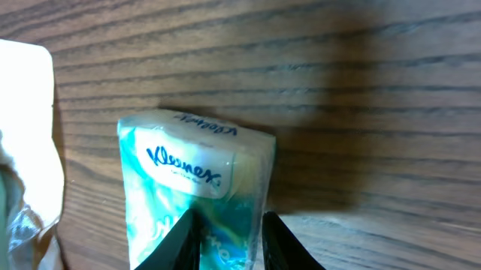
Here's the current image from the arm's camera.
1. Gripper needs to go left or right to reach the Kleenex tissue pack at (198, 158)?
left
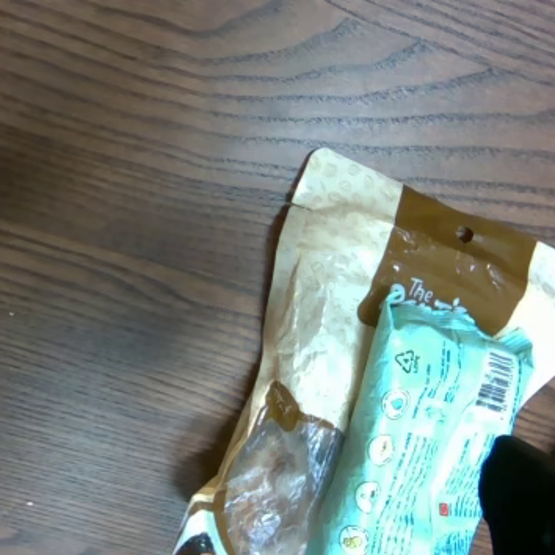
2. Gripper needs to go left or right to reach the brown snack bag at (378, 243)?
right
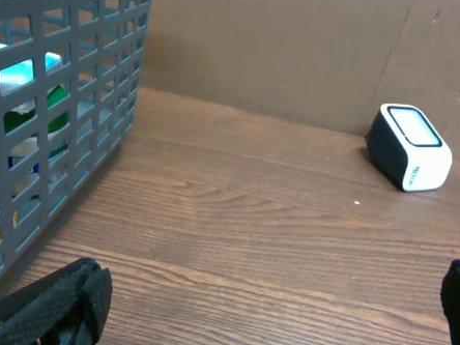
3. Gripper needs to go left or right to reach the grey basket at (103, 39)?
left
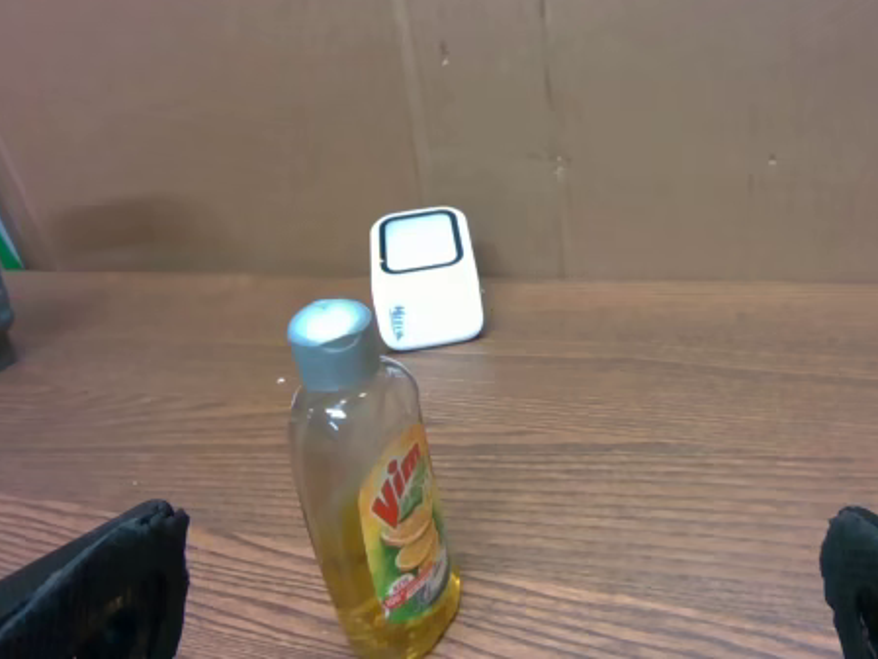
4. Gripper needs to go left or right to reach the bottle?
left
